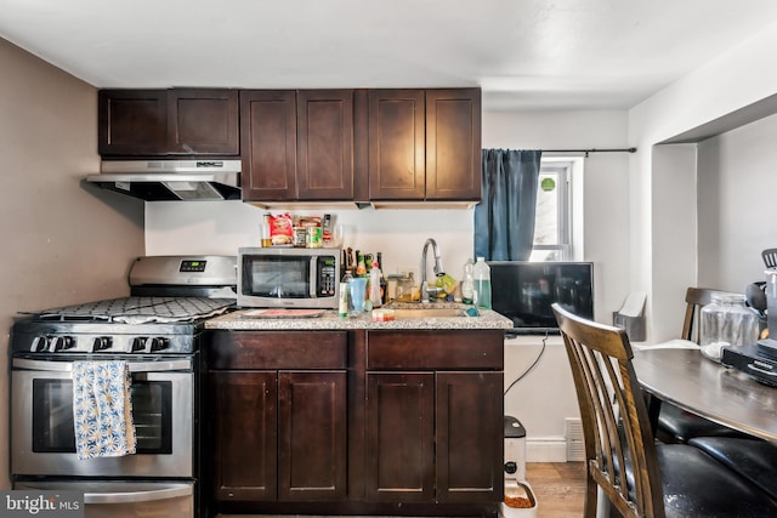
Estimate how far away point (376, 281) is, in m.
2.375
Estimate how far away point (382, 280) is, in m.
2.510
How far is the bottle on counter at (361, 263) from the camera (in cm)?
247.9
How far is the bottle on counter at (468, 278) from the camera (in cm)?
252.5
